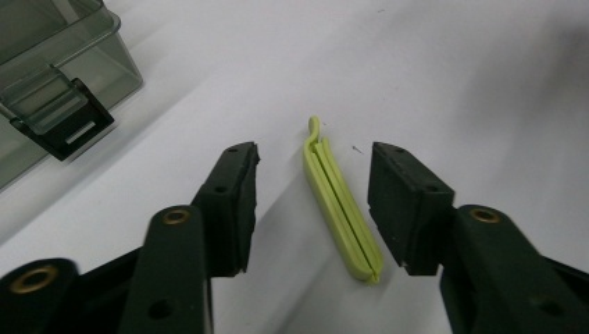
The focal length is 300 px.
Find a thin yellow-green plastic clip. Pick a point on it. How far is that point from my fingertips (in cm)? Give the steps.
Where the fingertips would meet: at (321, 172), depth ~ 11.2 cm
Thin yellow-green plastic clip: at (352, 235), depth ~ 10.1 cm
Ahead = object depth - fingertip depth = 10.1 - 11.2 = -1.1 cm
Right of the fingertips ~ 0.9 cm
Down from the fingertips ~ 2.1 cm
Distance = sqrt(ahead**2 + right**2 + down**2) = sqrt((-1.1)**2 + 0.9**2 + 2.1**2) = 2.5 cm
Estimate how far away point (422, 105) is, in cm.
14.5
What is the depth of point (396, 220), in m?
0.08
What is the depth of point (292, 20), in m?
0.17
